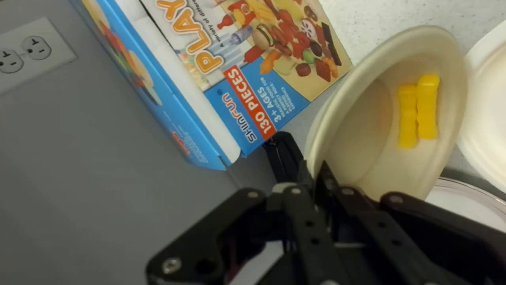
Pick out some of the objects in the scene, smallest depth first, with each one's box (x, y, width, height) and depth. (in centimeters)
- yellow plastic toy food: [417, 74, 23, 65]; 17.7 cm
- yellow plastic toy food: [398, 84, 19, 64]; 18.6 cm
- white plate: [457, 21, 49, 172]; 24.1 cm
- blue toy box: [70, 0, 281, 170]; 24.1 cm
- white plate: [426, 178, 80, 54]; 28.3 cm
- white electrical outlet: [0, 18, 77, 76]; 41.7 cm

